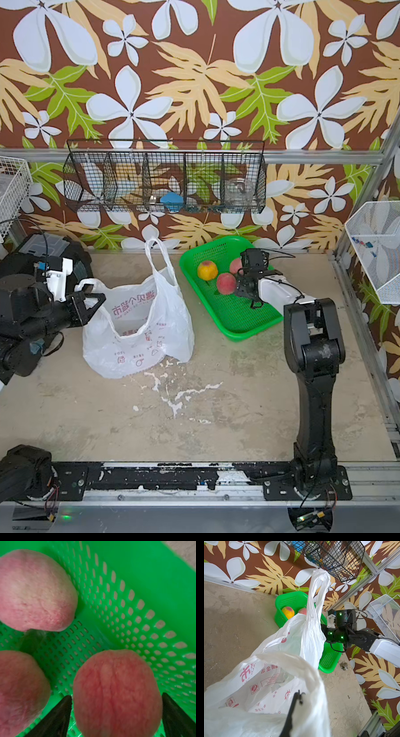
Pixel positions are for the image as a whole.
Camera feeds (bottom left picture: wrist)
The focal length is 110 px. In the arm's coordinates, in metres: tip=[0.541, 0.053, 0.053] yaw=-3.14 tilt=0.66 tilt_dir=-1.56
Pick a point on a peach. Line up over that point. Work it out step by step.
Peach: pixel (117, 688)
Where the gripper would land: (114, 701)
Gap right in the image ≈ 0.001 m
Gap up in the image ≈ 0.016 m
Image right, in the arm's axes = (cos(yaw), sin(yaw)) = (cos(-3.14), sin(-3.14)) = (-1.000, -0.002)
Image up, in the arm's axes = (-sin(yaw), cos(yaw)) = (0.002, -1.000)
Move = gap right * image right + gap up * image up = 0.001 * (-1.000, -0.002) + 0.016 * (0.002, -1.000) = (-0.001, -0.016) m
New position = tip + move = (0.541, 0.053) + (-0.001, -0.016) = (0.540, 0.037) m
Length of the move = sqrt((-0.001)^2 + (-0.016)^2) = 0.016 m
Already lined up (within 0.02 m)? 0.016 < 0.02, so yes
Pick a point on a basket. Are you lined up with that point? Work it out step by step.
Basket: pixel (195, 608)
Where the gripper would land: (114, 701)
Gap right in the image ≈ 0.034 m
Gap up in the image ≈ 0.052 m
Image right, in the arm's axes = (cos(yaw), sin(yaw)) = (cos(-3.14), sin(-3.14)) = (-1.000, -0.002)
Image up, in the arm's axes = (-sin(yaw), cos(yaw)) = (0.002, -1.000)
Move = gap right * image right + gap up * image up = 0.034 * (-1.000, -0.002) + 0.052 * (0.002, -1.000) = (-0.034, -0.052) m
New position = tip + move = (0.541, 0.053) + (-0.034, -0.052) = (0.507, 0.001) m
Length of the move = sqrt((-0.034)^2 + (-0.052)^2) = 0.062 m
Lined up (within 0.02 m)? 0.062 >= 0.02, so no
